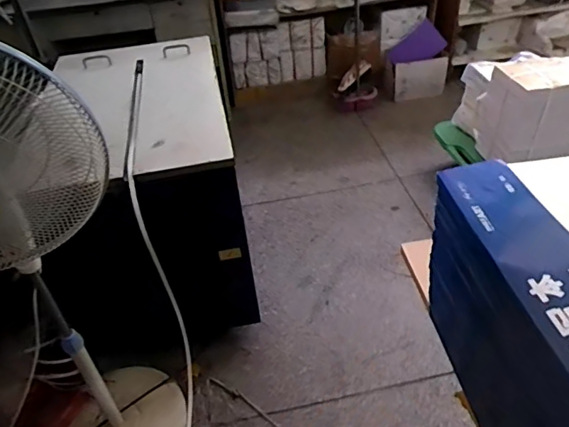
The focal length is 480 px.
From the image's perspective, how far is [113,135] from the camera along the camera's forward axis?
3.911 feet

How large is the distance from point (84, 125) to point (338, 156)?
1.472 metres

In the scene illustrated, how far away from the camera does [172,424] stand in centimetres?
132.1

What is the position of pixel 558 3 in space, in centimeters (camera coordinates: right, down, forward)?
(139.4, -106.6, 243.3)

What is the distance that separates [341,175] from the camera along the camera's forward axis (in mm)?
2044

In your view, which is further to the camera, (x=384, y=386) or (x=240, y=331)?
(x=240, y=331)

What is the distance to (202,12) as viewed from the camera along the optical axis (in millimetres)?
2138

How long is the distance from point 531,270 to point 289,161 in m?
1.796

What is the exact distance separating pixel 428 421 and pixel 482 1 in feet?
6.965

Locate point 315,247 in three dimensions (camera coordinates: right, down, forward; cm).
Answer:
(11.4, 12.7, 176.7)

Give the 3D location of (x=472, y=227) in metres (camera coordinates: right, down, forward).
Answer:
(0.169, 0.012, 0.429)

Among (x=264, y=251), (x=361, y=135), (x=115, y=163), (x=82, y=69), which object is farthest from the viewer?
(x=361, y=135)

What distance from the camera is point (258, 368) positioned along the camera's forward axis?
4.770 ft

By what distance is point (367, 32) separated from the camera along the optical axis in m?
2.317

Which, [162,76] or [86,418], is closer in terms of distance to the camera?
[86,418]

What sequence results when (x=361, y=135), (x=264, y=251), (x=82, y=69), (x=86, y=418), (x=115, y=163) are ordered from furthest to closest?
(x=361, y=135) → (x=264, y=251) → (x=82, y=69) → (x=86, y=418) → (x=115, y=163)

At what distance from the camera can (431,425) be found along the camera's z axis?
1.264 meters

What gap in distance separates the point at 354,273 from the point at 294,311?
26.1 centimetres

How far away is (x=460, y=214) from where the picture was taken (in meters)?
0.455

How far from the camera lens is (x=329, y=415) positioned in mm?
1333

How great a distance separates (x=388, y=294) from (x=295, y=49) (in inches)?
54.63

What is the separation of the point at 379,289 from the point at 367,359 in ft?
0.851

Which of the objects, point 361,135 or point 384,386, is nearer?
point 384,386
